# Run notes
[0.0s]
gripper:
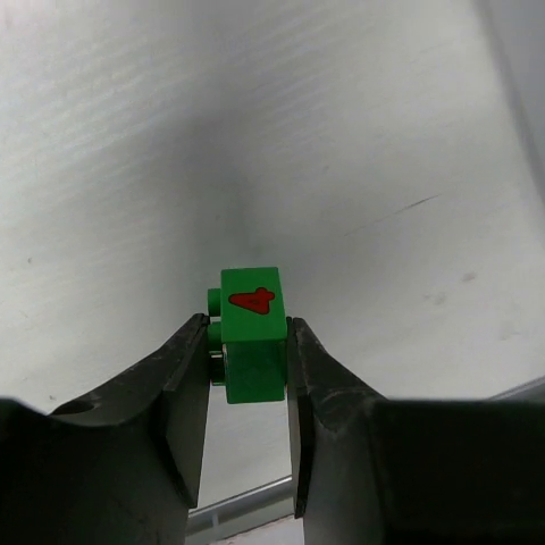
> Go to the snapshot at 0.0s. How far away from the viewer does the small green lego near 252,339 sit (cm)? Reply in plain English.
Measured from the camera, the small green lego near 252,339 is 12.8 centimetres away.
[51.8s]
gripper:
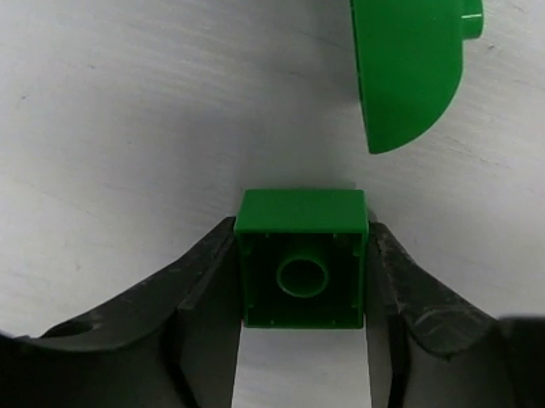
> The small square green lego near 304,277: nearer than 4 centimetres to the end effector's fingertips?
Yes.
